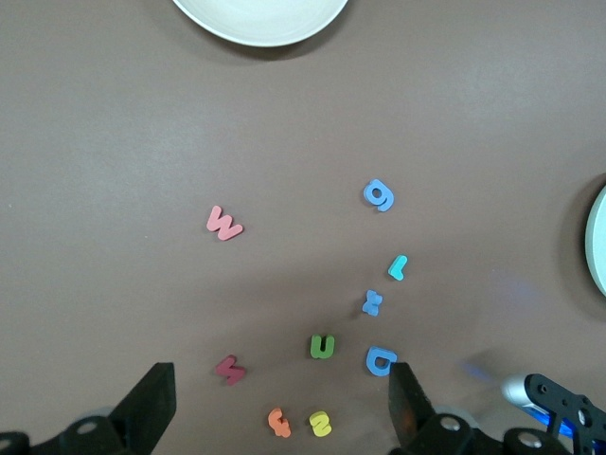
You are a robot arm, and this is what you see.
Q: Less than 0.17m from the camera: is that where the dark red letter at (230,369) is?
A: No
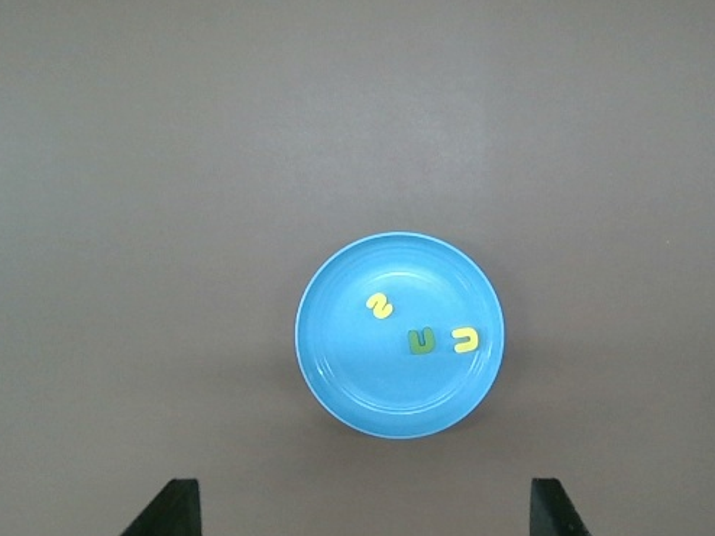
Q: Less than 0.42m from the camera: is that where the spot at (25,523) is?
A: No
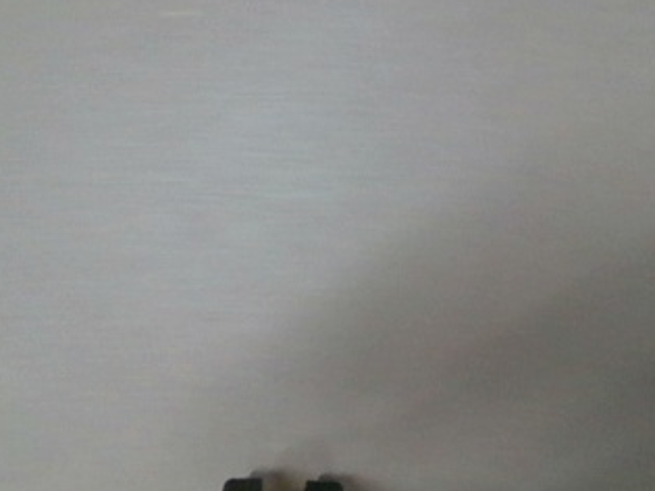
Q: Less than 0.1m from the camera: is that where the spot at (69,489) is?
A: No
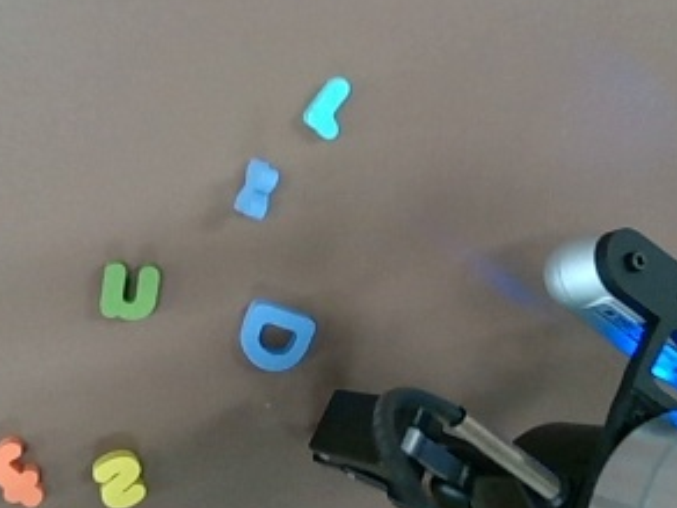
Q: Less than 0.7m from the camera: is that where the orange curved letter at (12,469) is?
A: Yes
